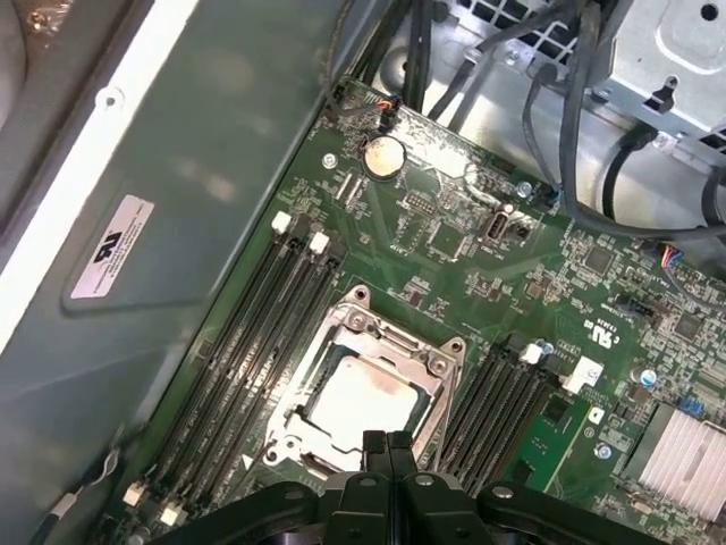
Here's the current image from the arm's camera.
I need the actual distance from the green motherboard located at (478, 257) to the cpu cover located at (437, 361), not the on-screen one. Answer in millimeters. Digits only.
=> 57
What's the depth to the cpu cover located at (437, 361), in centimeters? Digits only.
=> 22.1
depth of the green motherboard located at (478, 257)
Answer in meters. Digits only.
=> 0.231
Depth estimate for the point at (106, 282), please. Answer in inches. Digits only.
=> 4.9
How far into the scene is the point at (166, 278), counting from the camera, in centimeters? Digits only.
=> 16.2
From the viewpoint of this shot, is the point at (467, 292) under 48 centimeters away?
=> yes
